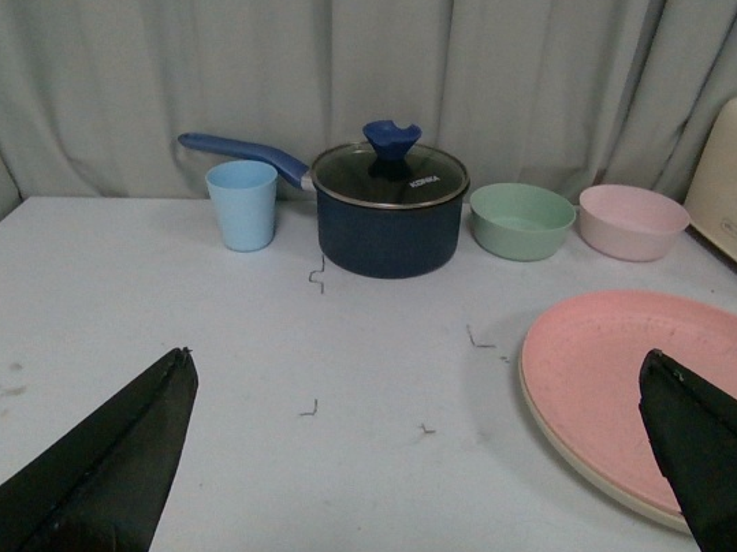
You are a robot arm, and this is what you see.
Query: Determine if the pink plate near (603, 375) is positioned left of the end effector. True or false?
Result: false
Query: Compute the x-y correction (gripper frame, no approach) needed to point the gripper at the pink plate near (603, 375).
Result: right: 0.193 m, down: 0.248 m
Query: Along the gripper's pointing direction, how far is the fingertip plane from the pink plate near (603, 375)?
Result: roughly 0.250 m
